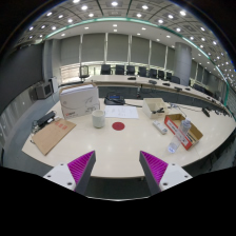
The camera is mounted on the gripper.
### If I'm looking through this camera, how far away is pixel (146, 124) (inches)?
26.8 in.

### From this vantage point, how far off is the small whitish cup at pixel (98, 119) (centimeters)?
58.1 cm.

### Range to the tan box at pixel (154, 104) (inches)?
31.7 in.

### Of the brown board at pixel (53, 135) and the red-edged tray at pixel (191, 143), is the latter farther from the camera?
No.

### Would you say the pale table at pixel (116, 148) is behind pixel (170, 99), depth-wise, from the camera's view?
No.

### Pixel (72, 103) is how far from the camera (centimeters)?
63.1 cm.

